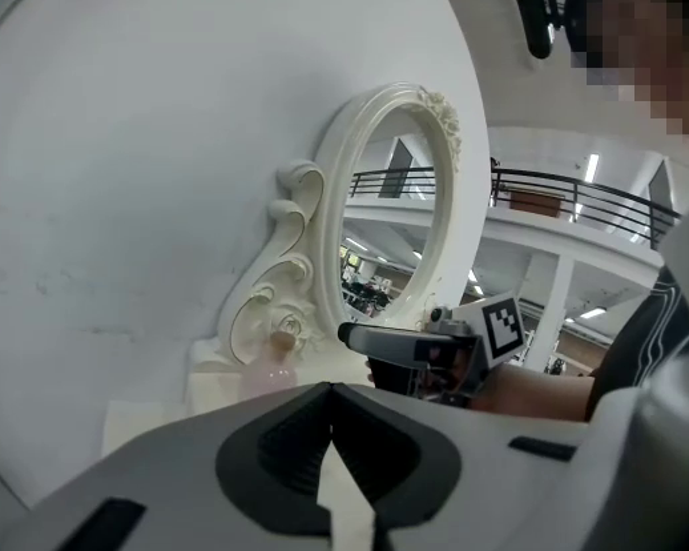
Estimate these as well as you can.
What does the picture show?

A gripper's view of an ornate white dresser mirror against a white wall, with a pink bottle, another gripper bearing a black-and-white marker, and a railed upper floor behind.

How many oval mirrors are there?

One mirror

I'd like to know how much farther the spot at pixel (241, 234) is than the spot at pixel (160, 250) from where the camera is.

~2.7 inches

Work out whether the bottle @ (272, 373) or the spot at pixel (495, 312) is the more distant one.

The bottle @ (272, 373)

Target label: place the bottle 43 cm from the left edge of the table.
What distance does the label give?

The label gives 43 cm.

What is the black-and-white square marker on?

The other gripper device

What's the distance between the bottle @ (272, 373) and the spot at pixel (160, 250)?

~8.4 inches

